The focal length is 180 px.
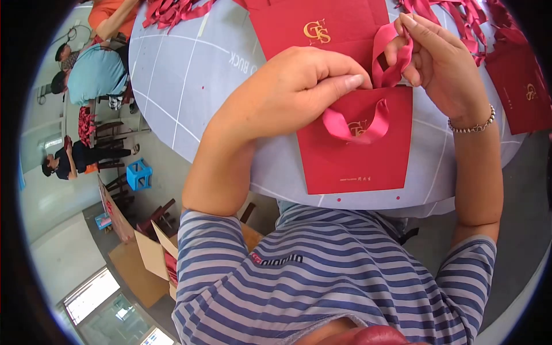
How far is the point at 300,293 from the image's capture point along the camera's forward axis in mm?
166

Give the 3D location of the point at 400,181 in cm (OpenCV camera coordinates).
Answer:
(15.1, 1.2, 21.1)

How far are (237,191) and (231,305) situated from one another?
149 millimetres

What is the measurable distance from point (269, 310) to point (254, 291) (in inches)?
1.16

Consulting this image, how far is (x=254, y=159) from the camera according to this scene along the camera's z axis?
0.266 metres

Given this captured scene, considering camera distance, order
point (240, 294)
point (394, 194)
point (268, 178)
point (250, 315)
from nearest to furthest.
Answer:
point (250, 315) → point (240, 294) → point (394, 194) → point (268, 178)

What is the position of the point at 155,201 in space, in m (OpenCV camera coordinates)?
(-1.755, 0.374, 1.778)

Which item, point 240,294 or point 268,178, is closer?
point 240,294

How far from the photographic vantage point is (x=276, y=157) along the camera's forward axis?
0.832 ft

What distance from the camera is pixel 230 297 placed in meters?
0.144

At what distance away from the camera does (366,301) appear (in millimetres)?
144

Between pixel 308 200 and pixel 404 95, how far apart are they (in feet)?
0.627

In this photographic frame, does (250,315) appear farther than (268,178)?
No

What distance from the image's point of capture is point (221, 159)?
170mm

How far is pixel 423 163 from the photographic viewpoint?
0.199 m

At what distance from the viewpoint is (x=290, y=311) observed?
5.62 inches

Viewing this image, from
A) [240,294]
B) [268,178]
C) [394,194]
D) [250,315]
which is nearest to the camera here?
[250,315]

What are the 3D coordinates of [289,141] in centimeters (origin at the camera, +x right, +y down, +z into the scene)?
(-0.2, -4.3, 24.0)

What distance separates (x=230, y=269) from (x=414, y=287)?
225 mm

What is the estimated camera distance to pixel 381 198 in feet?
0.744

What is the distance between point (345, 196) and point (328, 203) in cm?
2.6

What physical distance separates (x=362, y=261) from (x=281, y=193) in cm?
15.5
